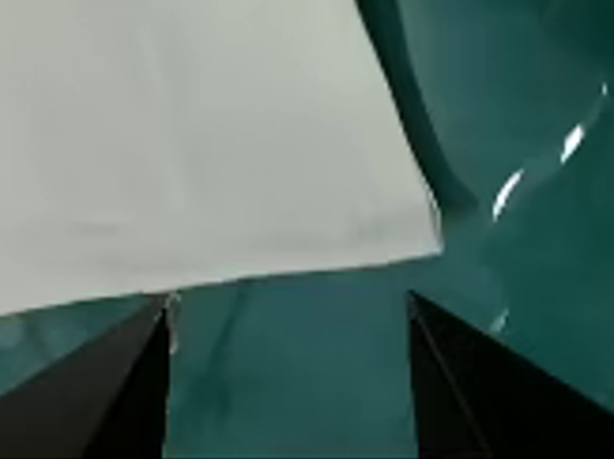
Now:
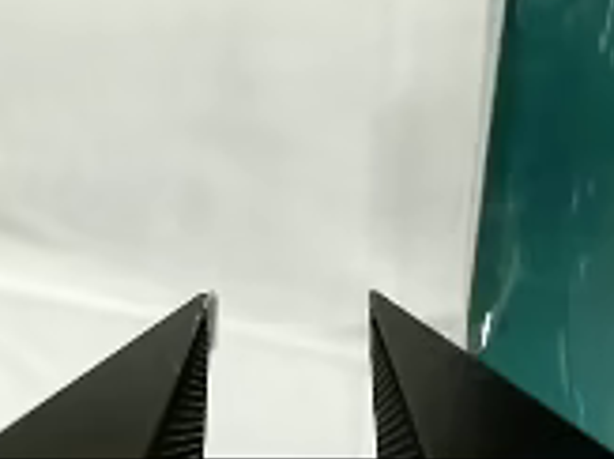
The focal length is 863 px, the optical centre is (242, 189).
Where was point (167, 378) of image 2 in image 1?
on the gripper
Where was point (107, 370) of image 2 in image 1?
on the gripper
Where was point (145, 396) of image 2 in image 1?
on the gripper
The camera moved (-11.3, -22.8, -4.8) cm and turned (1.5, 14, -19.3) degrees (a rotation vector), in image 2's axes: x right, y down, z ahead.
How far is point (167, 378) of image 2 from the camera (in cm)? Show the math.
Same point in image 1: it moves with the camera, so can't triangulate
Depth by eye ≈ 12.8 cm
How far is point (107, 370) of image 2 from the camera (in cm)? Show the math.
Same point in image 1: it moves with the camera, so can't triangulate
Depth by eye ≈ 12.8 cm
